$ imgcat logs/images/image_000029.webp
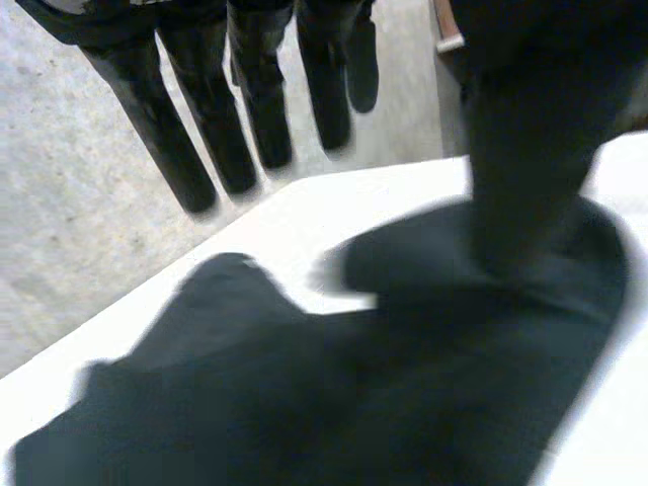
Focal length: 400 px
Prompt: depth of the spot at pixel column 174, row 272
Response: 30.6 inches.

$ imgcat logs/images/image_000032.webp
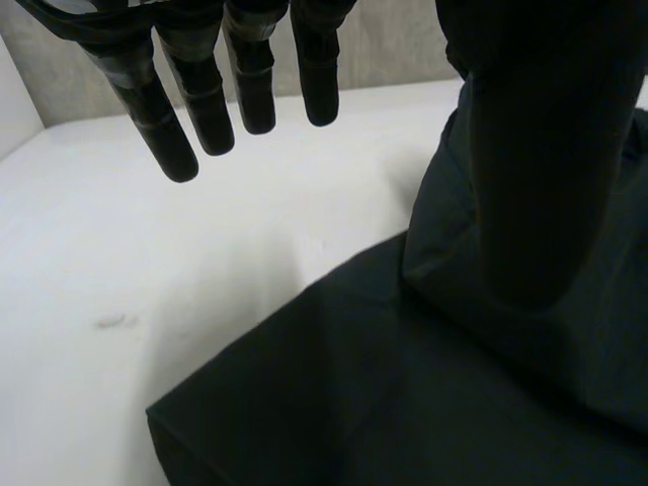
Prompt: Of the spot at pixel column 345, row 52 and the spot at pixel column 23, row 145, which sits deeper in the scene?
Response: The spot at pixel column 345, row 52.

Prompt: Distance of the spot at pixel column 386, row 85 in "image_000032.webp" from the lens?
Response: 30.3 inches.

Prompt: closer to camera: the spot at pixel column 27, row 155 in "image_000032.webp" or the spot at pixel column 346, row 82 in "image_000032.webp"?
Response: The spot at pixel column 27, row 155 in "image_000032.webp".

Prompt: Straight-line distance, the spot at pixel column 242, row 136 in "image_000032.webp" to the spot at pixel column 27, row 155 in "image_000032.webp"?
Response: 12.6 inches.

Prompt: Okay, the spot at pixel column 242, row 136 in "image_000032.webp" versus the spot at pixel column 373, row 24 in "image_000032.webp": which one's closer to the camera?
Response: The spot at pixel column 242, row 136 in "image_000032.webp".

